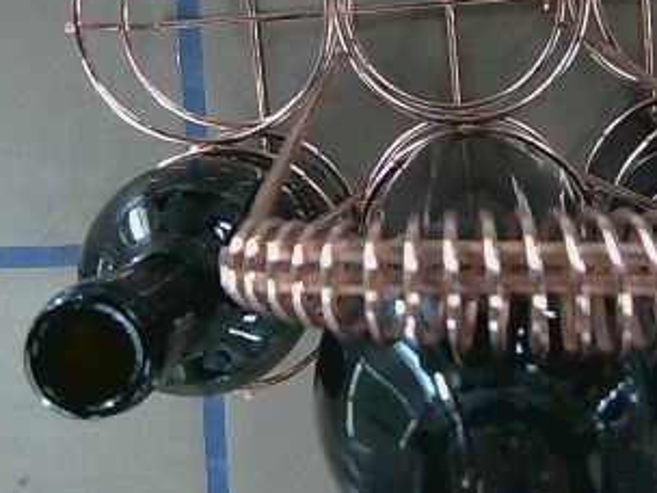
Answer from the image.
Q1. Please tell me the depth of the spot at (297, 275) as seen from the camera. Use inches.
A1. 5.6

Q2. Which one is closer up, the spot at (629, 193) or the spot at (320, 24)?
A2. spot at (629, 193)

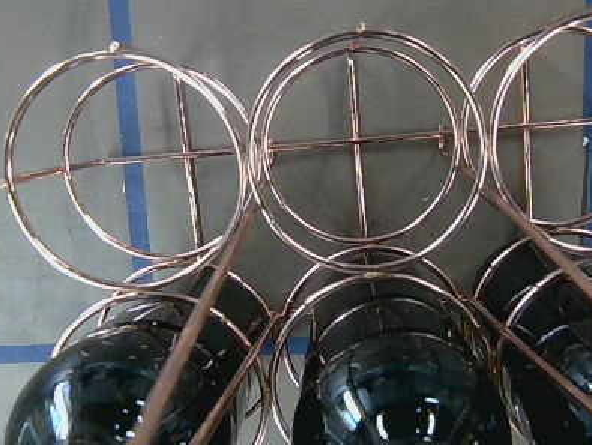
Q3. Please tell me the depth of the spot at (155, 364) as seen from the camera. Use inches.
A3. 8.7

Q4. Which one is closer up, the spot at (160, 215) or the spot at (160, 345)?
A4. spot at (160, 345)

